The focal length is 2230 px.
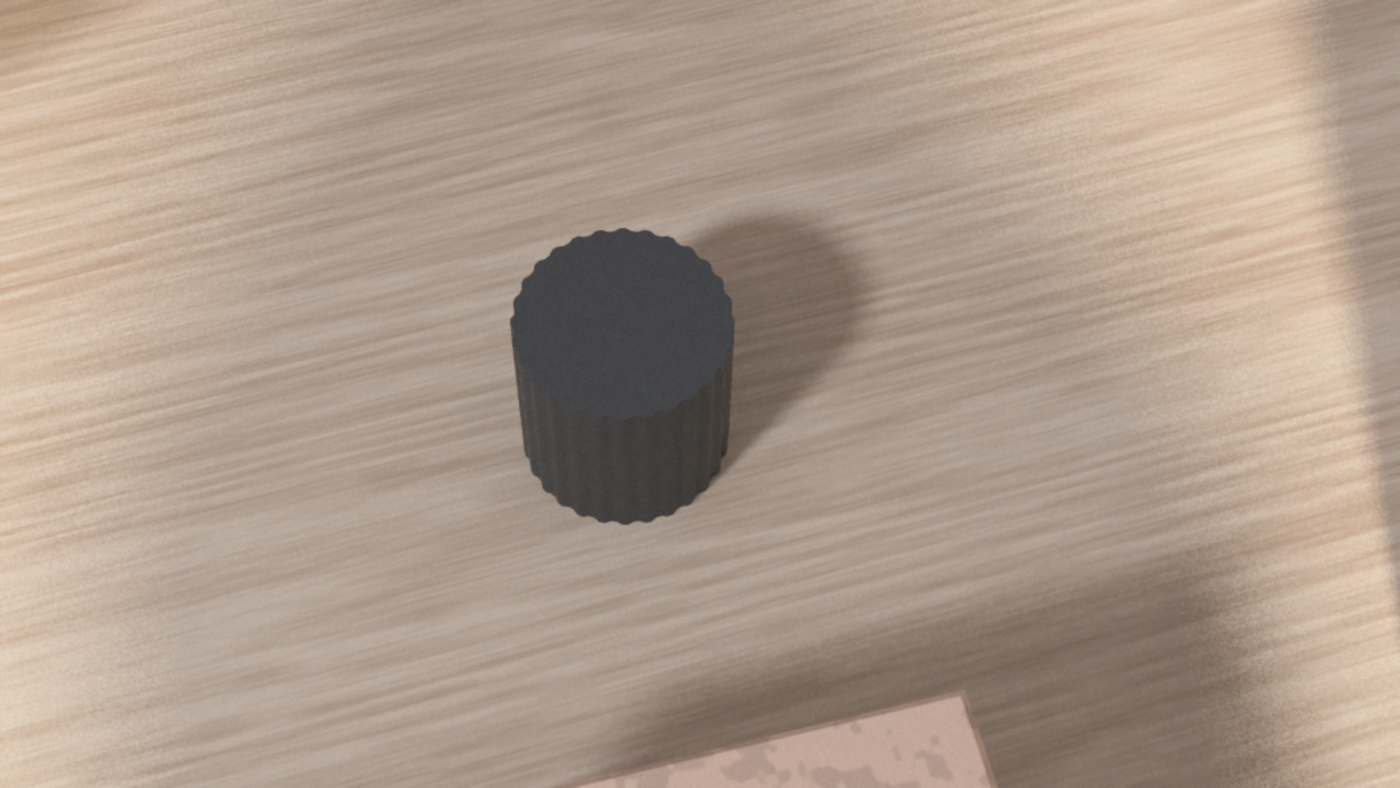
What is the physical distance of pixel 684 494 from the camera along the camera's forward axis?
0.282 meters

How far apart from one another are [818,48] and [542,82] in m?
0.040

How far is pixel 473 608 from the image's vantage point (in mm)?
278

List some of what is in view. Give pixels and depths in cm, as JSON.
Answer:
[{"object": "cap", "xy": [623, 374], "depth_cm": 26.2}]

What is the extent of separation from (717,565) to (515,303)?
0.043m

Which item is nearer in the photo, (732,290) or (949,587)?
(949,587)

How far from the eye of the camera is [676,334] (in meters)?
0.265

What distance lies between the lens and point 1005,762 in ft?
0.881

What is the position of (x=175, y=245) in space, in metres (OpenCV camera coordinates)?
(-0.071, -0.020, 0.303)

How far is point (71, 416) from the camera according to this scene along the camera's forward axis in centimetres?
29.0

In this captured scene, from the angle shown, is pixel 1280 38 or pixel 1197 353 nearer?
pixel 1197 353

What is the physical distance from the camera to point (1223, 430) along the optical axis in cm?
29.2

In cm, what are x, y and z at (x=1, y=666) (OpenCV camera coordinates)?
(-8.6, 3.3, 27.3)

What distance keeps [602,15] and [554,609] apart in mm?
94

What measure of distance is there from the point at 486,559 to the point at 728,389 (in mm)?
38

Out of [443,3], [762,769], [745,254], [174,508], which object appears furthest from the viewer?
[443,3]

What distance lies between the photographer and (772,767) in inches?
8.17

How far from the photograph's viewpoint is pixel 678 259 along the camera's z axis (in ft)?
0.887
